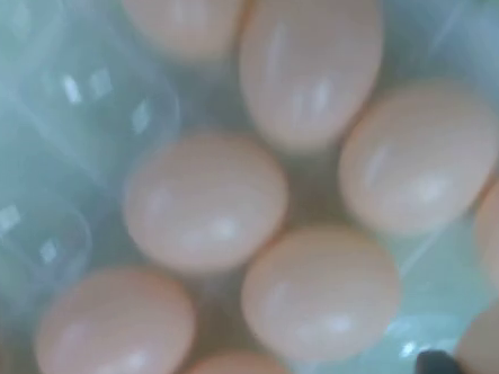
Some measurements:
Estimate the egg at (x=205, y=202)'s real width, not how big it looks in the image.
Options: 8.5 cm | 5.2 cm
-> 5.2 cm
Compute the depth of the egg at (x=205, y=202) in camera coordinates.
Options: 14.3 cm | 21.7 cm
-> 21.7 cm
